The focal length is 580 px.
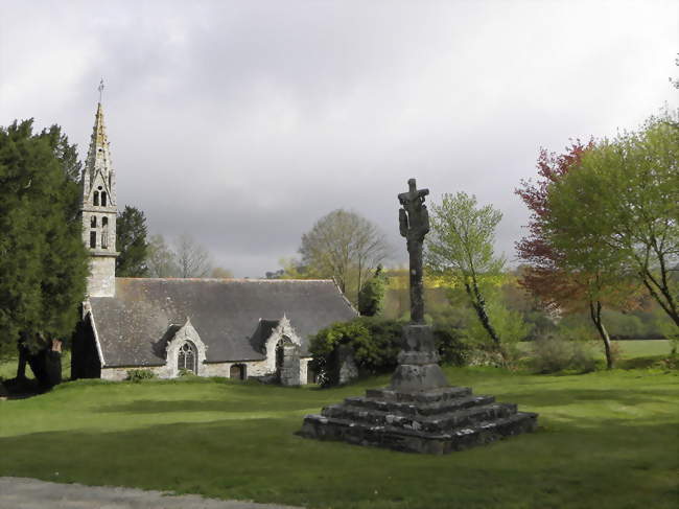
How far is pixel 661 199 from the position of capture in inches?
881

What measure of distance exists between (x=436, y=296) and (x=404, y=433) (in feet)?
194

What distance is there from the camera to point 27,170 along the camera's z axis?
28.6m

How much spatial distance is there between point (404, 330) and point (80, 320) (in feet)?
84.1

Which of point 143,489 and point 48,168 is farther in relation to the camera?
point 48,168

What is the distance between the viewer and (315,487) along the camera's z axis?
28.5ft

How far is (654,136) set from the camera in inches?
905

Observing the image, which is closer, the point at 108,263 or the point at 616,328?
the point at 108,263

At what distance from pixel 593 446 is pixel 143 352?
83.2ft

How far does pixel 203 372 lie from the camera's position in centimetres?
3259

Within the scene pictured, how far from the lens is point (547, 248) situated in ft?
93.0

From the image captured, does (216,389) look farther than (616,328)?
No

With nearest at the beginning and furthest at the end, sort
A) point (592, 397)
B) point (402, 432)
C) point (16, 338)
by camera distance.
point (402, 432) → point (592, 397) → point (16, 338)

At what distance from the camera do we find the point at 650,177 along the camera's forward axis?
22922mm

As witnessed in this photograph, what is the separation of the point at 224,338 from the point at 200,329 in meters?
1.49

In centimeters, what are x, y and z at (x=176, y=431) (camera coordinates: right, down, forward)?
(-413, 446, 1460)

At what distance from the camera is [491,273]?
32906mm

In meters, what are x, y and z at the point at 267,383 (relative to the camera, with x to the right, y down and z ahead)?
(-4.09, 7.35, 33.06)

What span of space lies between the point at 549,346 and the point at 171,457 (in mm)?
20985

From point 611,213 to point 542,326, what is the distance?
73.2ft

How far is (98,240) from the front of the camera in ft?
114

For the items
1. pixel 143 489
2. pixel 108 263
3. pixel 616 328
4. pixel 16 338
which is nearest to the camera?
pixel 143 489

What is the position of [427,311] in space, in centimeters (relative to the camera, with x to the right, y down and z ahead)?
(847, 551, 5544)
